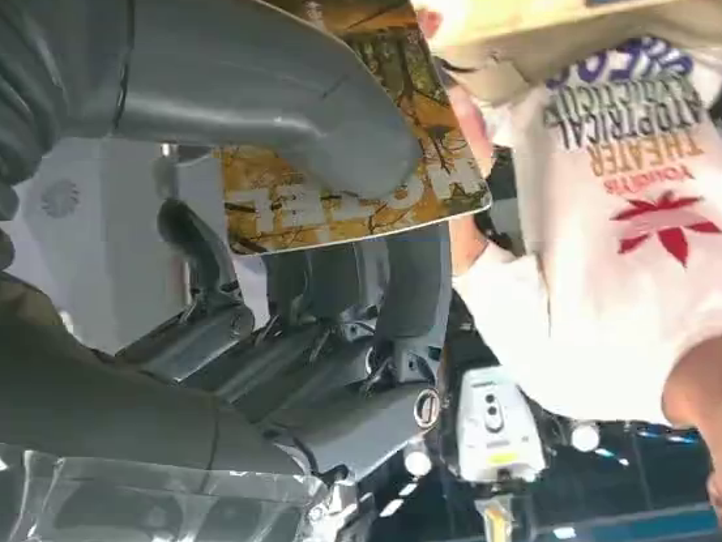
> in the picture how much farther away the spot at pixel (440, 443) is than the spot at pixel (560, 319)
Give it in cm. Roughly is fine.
~127 cm
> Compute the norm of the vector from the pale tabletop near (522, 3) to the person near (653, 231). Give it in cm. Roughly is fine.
~41 cm
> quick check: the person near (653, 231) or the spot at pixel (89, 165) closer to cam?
the person near (653, 231)
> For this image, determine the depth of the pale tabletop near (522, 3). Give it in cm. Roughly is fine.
~50 cm
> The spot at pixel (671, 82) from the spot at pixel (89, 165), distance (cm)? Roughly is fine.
~120 cm
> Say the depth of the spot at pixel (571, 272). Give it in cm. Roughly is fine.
~78 cm
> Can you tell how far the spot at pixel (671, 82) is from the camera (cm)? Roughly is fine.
~80 cm
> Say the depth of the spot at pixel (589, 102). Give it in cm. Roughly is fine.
~81 cm
